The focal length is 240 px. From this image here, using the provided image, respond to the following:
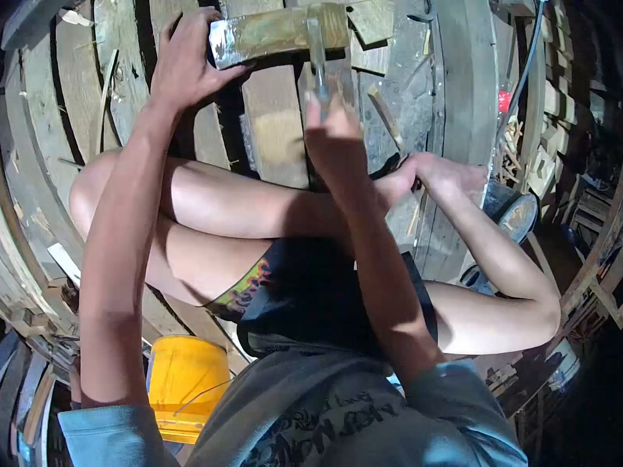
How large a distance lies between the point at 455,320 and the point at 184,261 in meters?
0.437

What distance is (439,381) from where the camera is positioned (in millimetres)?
202

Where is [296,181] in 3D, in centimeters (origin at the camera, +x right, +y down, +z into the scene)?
(-2.4, -8.3, 37.4)

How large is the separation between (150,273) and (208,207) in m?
0.105

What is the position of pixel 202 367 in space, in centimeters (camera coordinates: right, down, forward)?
(-25.1, 30.9, 44.9)

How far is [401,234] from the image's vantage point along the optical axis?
67.0cm

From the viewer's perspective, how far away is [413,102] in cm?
44.3

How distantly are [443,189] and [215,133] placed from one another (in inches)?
15.77

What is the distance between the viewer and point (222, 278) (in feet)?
0.973

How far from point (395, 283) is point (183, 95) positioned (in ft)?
1.115

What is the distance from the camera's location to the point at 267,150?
0.329 meters

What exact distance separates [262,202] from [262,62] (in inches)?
7.41

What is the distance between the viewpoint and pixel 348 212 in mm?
279

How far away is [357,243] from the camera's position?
294 millimetres

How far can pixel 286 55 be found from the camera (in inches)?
9.72

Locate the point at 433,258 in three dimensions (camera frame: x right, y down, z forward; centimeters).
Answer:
(40.4, 8.1, 71.8)

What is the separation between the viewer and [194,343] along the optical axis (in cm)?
49.1

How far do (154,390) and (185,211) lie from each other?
453 millimetres
